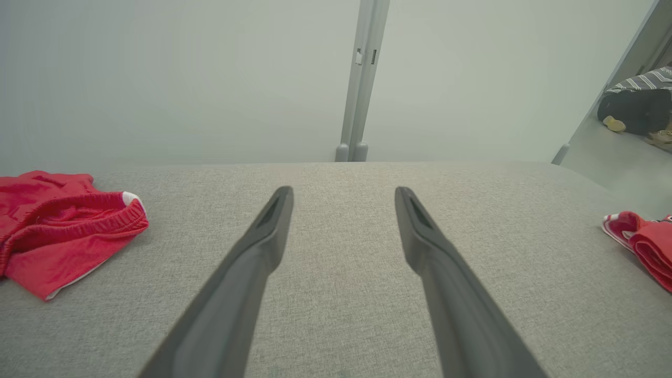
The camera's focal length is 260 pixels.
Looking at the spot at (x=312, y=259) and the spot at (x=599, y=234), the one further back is the spot at (x=599, y=234).
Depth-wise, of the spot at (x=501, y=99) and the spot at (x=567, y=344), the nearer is the spot at (x=567, y=344).
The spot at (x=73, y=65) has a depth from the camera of 459 mm.
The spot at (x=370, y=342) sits 185 mm from the camera.
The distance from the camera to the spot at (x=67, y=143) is 532 mm.
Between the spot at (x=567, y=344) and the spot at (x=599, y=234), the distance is 218 mm.
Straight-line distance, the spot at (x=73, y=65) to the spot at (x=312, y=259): 610 mm.
